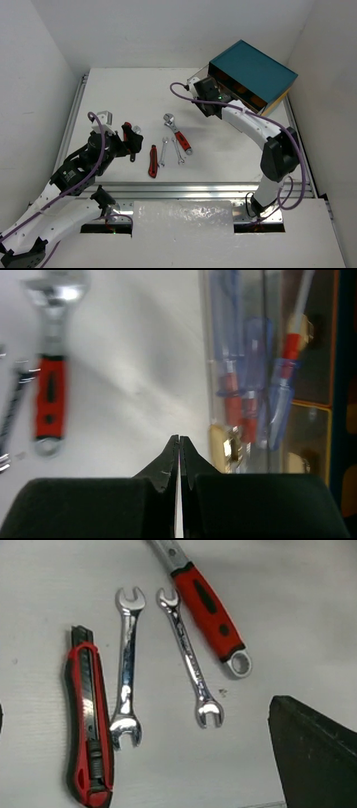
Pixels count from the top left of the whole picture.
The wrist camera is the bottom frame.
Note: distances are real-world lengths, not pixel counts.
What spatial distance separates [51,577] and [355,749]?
35.7 cm

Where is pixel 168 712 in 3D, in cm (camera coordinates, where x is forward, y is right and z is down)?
(43.0, -1.0, 3.7)

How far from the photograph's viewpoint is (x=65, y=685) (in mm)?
390

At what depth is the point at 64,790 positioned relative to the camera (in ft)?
1.231

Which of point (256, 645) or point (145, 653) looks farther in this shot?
point (256, 645)

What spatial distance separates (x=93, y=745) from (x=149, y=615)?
141 millimetres

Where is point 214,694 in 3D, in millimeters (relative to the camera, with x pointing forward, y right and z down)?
(456, 36, 20)

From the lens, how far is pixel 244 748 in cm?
46.1

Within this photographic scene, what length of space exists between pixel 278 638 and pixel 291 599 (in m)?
0.055

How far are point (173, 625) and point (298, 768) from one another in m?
0.334

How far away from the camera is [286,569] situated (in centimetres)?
53.0

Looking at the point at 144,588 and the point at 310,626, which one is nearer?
the point at 144,588

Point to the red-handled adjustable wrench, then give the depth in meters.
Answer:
(178,567), 0.454 meters

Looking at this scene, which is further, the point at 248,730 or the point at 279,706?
the point at 248,730

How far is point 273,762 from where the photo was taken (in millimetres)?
473

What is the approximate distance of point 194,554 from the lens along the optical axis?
1.564 ft

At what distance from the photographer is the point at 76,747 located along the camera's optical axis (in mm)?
373

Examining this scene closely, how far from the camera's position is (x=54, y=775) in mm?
374
